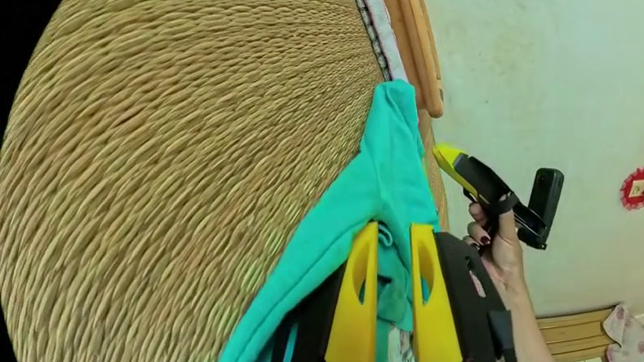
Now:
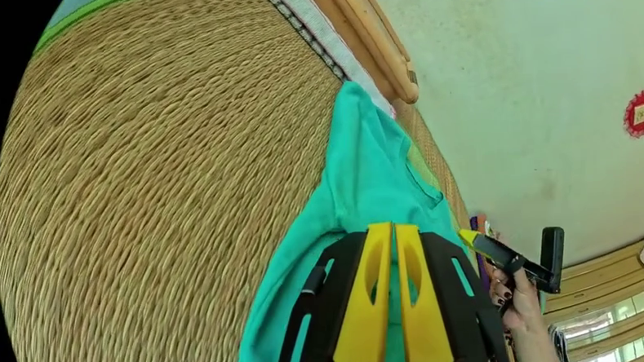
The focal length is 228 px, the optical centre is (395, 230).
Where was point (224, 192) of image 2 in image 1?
[262, 109]
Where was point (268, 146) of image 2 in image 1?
[312, 92]
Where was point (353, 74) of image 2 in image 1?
[395, 69]
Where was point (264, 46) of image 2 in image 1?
[331, 6]
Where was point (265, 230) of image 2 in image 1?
[287, 168]
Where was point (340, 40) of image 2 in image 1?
[392, 34]
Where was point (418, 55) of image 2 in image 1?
[449, 77]
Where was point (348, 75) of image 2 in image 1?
[390, 68]
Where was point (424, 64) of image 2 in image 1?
[452, 86]
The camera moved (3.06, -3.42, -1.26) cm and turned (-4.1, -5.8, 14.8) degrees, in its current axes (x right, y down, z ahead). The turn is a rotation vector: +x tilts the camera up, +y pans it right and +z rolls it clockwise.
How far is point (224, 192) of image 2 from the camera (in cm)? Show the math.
Match in image 1: (262, 109)
Lens distortion: too large to triangulate
Estimated depth ~ 13.4 cm
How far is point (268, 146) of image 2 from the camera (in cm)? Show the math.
Match in image 1: (312, 92)
Lens distortion: too large to triangulate
Estimated depth ~ 18.1 cm
